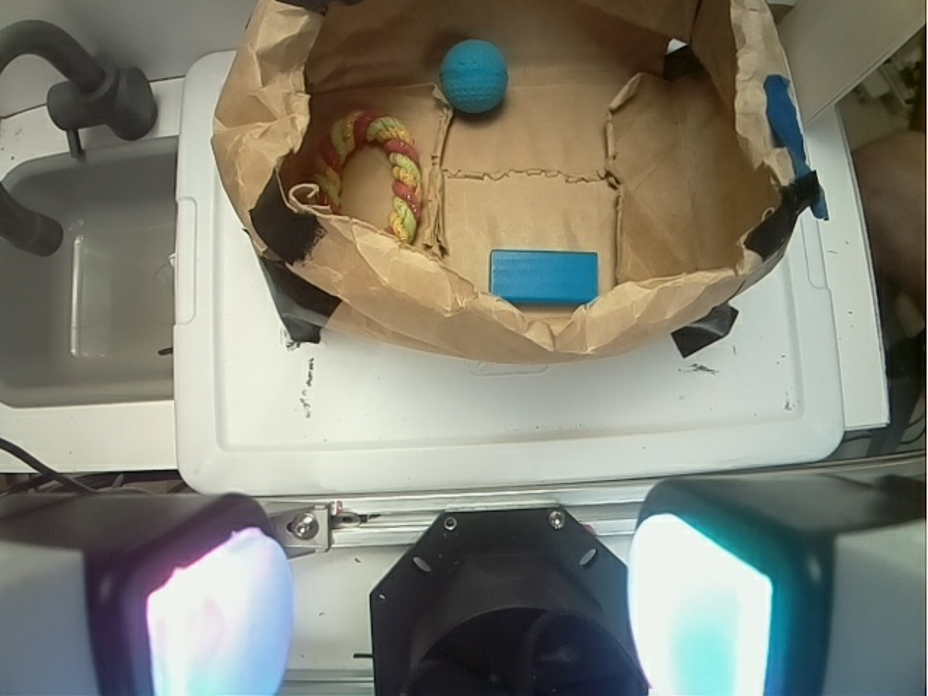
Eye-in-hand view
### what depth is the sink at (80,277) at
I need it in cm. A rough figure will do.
34 cm

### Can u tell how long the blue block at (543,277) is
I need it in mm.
63 mm

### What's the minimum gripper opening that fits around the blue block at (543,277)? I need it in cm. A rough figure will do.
3 cm

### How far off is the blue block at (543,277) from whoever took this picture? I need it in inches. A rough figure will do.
11 in

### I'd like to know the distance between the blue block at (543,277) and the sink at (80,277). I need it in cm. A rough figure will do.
34 cm

